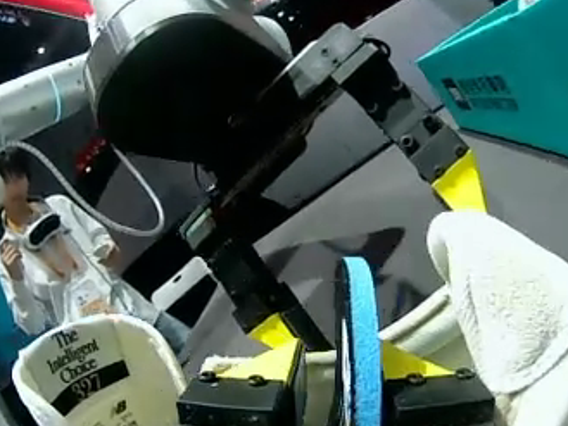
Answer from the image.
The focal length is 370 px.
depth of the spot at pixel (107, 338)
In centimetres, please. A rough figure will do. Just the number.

12

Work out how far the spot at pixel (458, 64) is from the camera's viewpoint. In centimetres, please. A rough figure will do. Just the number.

38

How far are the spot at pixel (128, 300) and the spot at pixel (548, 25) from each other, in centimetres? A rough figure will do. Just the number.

136

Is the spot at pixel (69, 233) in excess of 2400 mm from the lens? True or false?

false

